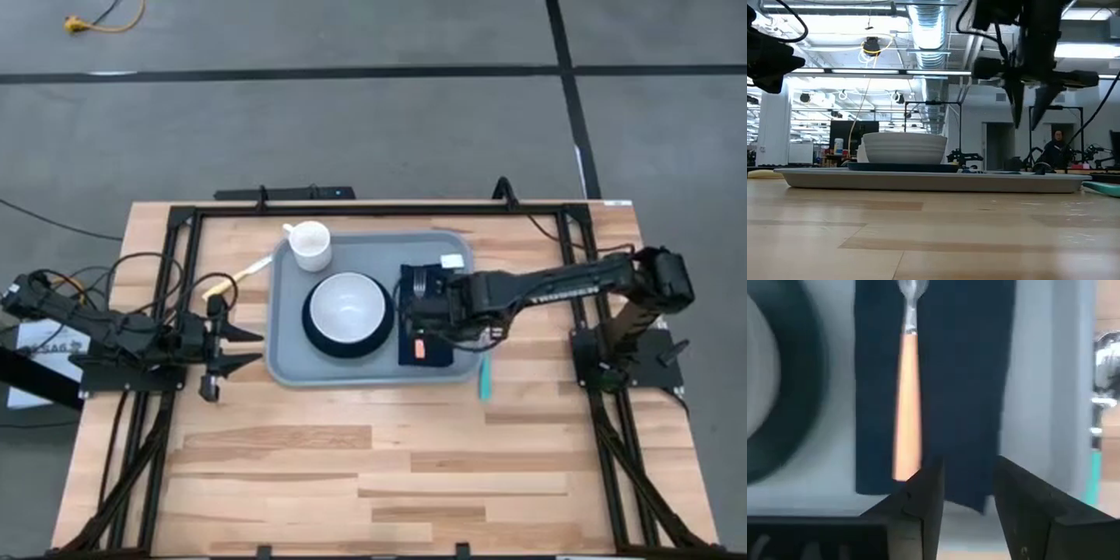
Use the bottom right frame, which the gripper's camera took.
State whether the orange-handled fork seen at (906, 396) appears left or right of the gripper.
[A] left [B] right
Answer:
A
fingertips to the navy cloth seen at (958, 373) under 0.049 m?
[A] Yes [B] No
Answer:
B
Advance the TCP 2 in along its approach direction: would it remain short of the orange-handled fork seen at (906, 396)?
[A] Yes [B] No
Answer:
A
